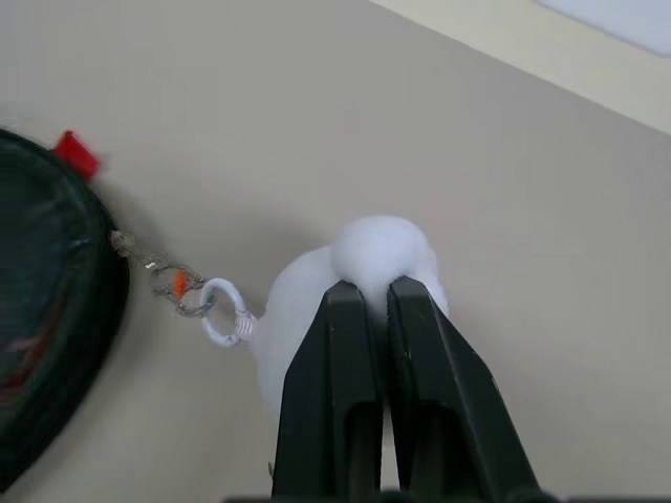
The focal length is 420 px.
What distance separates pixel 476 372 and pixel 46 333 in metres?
0.166

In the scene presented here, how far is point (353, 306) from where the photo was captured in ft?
0.254

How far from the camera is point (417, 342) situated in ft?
0.225

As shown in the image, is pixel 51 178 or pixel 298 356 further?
pixel 51 178

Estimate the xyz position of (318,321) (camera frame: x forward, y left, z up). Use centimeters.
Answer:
(7.7, 0.2, -1.3)

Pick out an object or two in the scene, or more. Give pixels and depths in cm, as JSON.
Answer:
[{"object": "white pom-pom", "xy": [366, 261], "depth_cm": 8.9}]

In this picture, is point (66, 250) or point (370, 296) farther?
point (66, 250)

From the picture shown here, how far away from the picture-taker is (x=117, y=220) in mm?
192

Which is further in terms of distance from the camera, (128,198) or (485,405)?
(128,198)

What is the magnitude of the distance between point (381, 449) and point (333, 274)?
42 mm

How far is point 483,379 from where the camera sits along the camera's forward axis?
0.214 ft

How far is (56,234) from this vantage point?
0.584 feet

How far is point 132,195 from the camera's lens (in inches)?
7.88

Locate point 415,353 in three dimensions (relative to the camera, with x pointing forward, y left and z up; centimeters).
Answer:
(6.7, -1.4, -1.7)

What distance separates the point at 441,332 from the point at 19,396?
160mm

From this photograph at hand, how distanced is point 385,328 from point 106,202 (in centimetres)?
16.7

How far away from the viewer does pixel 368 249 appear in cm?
9.1

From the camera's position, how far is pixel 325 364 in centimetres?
6.8
